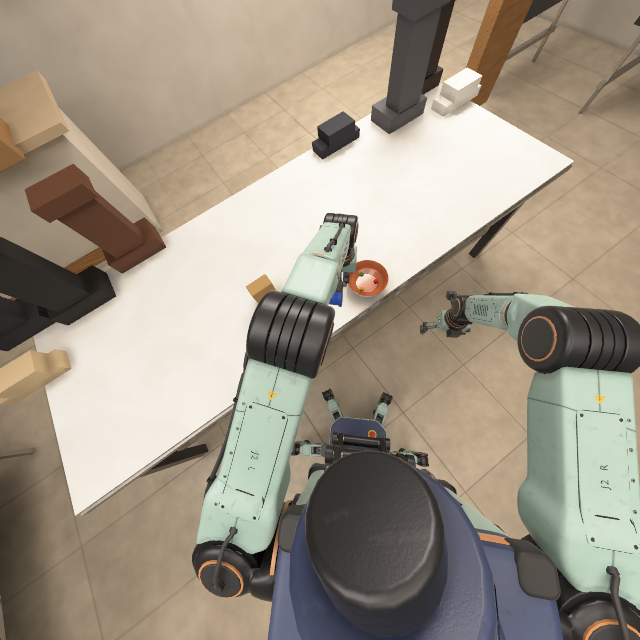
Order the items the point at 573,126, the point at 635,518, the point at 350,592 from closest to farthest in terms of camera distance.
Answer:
the point at 350,592 → the point at 635,518 → the point at 573,126

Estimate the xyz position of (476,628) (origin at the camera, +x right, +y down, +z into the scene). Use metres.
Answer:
(0.049, 0.096, 0.075)

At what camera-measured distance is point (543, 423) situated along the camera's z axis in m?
0.33

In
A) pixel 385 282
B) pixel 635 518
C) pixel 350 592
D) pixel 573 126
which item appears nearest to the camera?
pixel 350 592

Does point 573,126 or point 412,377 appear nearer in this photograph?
point 412,377

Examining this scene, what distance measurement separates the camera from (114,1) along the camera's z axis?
76.70 inches

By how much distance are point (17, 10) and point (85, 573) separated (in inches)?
153.16

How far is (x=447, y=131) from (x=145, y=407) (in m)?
2.08

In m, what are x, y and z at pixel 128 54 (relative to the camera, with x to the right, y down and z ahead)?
(-1.724, -2.390, 2.187)

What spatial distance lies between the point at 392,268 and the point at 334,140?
83.2 centimetres

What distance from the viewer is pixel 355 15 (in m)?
2.95

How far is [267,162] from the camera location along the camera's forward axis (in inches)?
102.19

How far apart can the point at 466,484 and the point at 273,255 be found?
175.2cm

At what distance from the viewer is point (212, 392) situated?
3.326 feet

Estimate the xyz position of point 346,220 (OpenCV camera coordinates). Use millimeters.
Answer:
(55, -205, 501)

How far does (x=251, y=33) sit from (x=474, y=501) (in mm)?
4528

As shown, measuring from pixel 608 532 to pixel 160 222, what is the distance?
316.8 centimetres

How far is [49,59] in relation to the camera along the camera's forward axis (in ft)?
6.49

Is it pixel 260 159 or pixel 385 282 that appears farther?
pixel 260 159

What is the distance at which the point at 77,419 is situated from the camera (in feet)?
3.39

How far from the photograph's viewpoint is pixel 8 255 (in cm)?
87.1

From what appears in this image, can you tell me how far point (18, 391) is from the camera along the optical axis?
1037mm

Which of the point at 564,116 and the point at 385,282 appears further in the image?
the point at 564,116
